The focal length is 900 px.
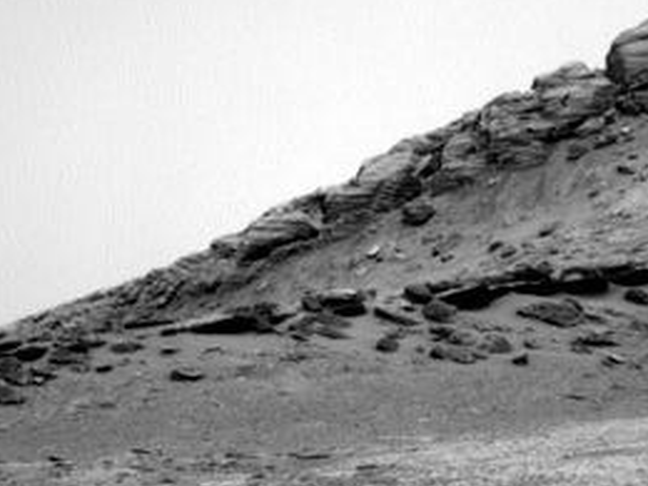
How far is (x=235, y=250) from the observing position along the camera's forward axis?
2783 centimetres

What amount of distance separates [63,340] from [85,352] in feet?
3.18

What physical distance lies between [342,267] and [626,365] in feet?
45.1

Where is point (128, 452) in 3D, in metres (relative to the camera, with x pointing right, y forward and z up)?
(-1.94, 9.19, -2.09)

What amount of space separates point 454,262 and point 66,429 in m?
14.6

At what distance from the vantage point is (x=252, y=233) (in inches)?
1119

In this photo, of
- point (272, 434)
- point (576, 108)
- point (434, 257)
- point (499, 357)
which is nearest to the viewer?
point (272, 434)

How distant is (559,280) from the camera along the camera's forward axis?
1627 cm

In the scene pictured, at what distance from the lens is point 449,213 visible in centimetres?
2754

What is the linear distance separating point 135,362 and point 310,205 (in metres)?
17.8

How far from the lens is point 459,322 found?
14.4 metres

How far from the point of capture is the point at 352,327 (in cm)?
1394

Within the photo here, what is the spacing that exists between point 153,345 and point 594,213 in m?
14.1

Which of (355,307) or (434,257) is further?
(434,257)

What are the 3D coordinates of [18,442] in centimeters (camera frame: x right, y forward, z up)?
(-316, 963, -207)

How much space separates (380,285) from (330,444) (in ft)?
45.3

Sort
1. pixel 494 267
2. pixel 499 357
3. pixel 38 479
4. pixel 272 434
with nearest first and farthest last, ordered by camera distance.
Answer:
1. pixel 38 479
2. pixel 272 434
3. pixel 499 357
4. pixel 494 267

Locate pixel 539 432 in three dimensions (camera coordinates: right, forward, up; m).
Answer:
(2.38, 9.80, -2.08)

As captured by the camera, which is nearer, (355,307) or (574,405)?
(574,405)

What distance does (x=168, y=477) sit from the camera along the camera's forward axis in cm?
814

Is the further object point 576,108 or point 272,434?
point 576,108

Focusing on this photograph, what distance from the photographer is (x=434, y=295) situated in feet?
51.5

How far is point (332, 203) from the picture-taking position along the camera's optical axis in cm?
2869
